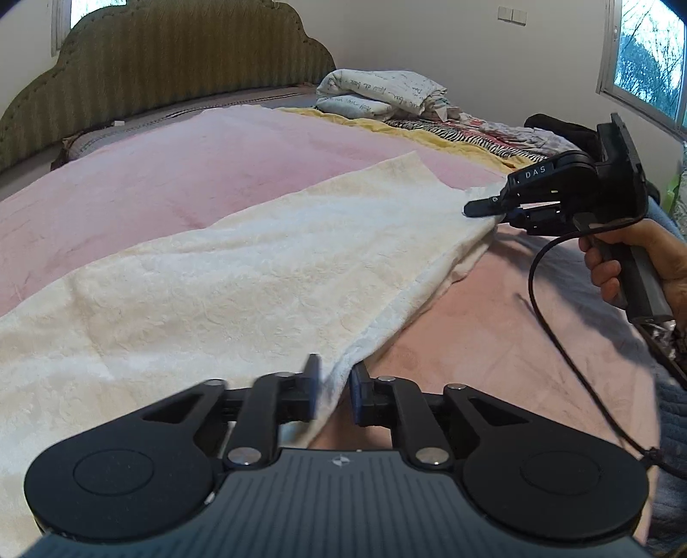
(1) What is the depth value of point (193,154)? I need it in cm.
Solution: 43.8
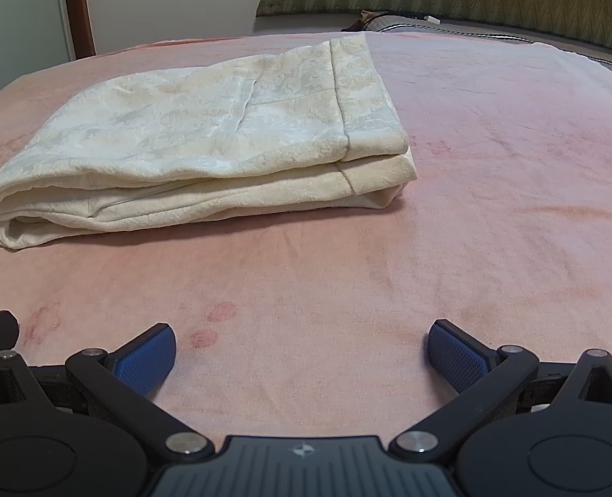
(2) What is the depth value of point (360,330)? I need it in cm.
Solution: 17.3
